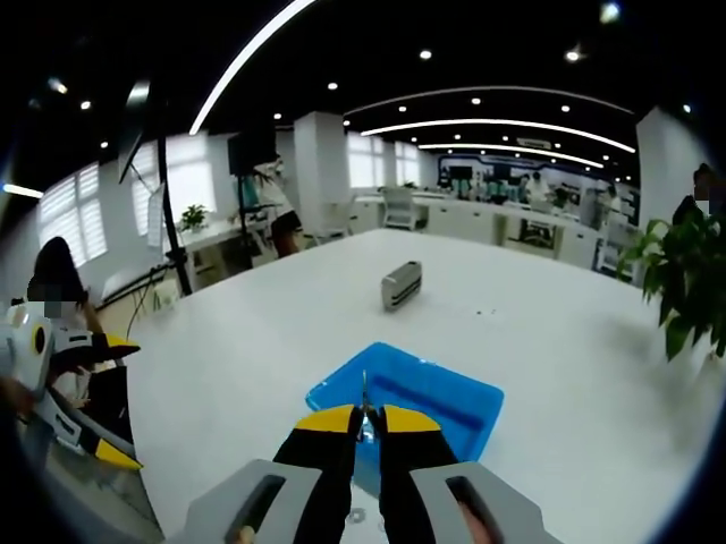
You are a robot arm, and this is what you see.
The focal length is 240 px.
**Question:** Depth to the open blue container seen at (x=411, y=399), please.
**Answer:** approximately 0.26 metres

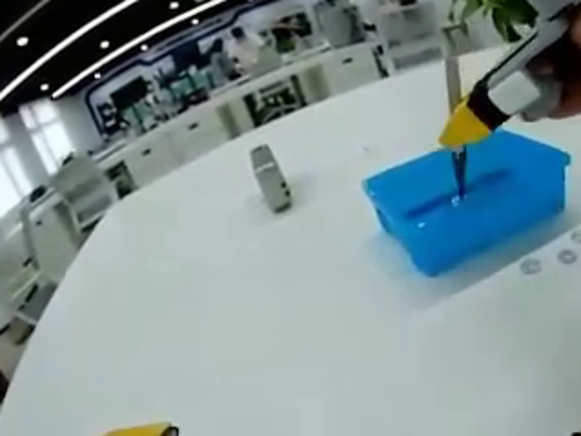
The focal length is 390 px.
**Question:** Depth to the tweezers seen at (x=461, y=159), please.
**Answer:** approximately 0.27 metres

